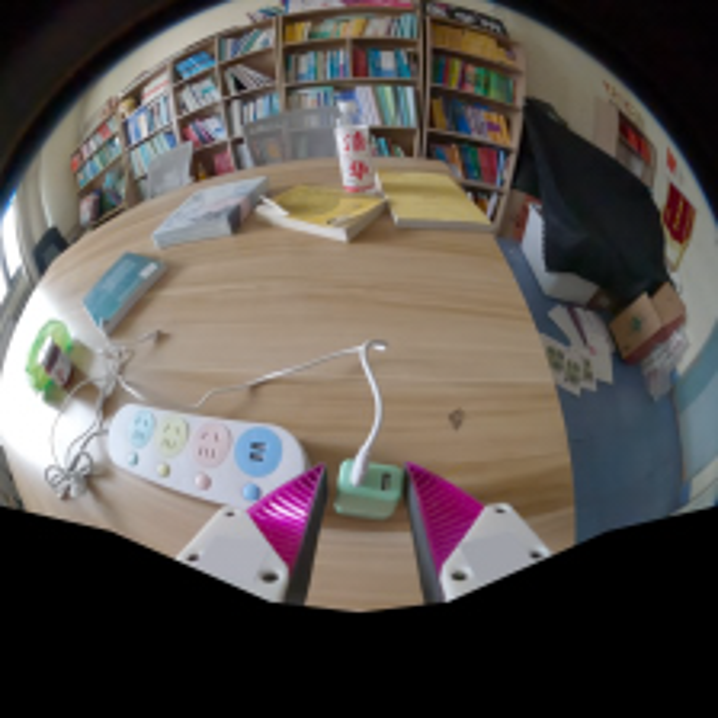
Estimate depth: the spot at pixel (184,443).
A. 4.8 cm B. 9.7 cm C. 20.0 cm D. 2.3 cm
C
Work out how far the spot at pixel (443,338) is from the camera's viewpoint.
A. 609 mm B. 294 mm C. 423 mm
B
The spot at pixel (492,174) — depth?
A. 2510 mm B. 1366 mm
B
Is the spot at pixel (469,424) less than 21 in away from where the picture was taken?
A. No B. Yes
B
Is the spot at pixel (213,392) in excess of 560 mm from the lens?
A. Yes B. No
B
